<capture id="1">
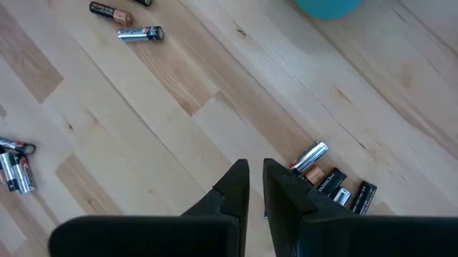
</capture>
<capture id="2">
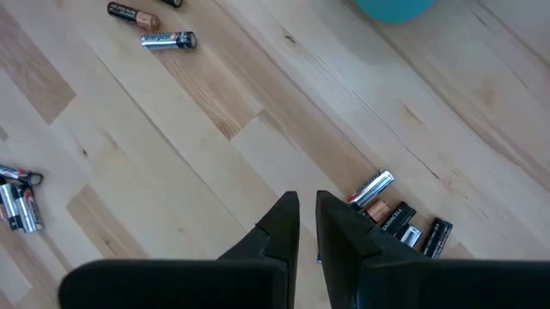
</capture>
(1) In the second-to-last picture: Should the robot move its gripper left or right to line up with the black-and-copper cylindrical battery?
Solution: left
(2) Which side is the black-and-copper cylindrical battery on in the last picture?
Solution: left
